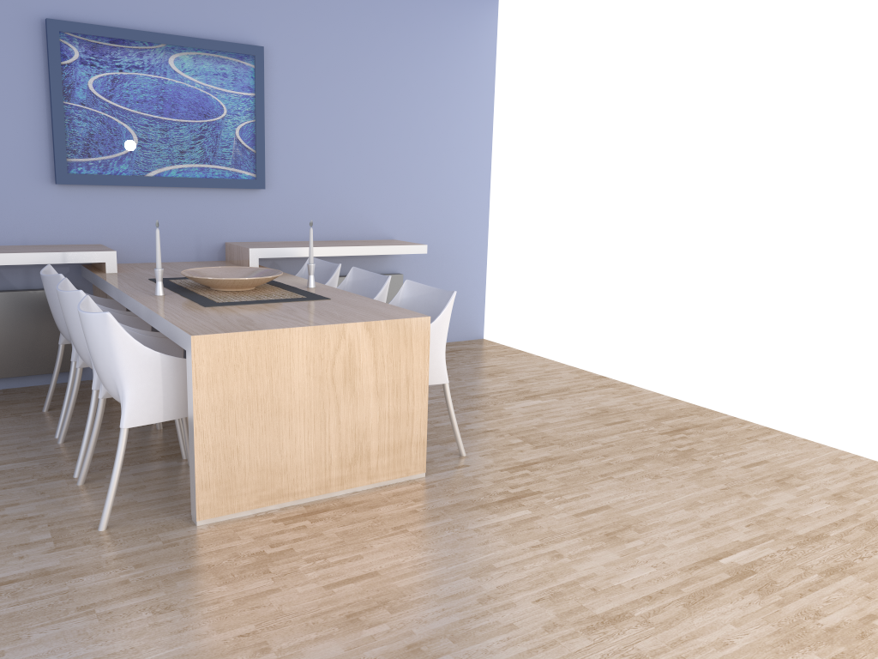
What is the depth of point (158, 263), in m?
3.48
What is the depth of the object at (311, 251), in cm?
392.0
